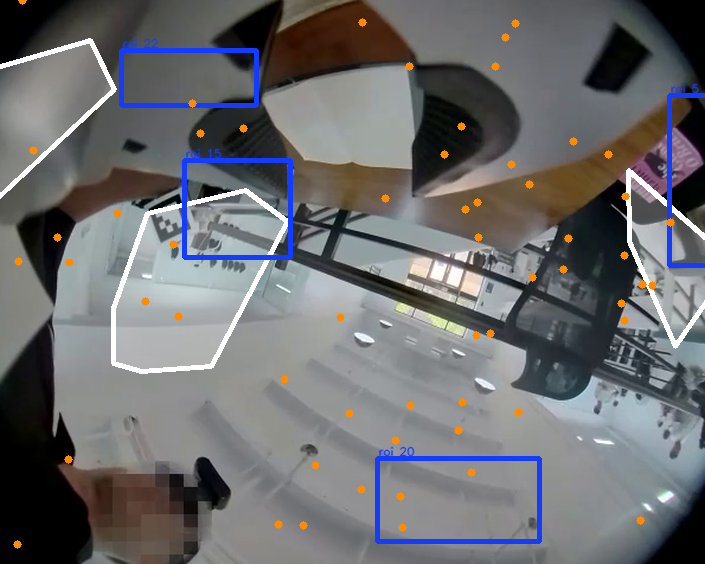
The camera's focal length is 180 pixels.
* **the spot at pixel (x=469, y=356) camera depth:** 5.7m.
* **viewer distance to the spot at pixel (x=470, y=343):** 5.9m.
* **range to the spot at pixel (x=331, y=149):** 0.4m.
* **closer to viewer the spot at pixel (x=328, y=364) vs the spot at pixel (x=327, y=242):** The spot at pixel (x=327, y=242).
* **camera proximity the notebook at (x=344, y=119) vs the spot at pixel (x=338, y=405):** The notebook at (x=344, y=119).
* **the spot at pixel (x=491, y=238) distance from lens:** 0.5m.
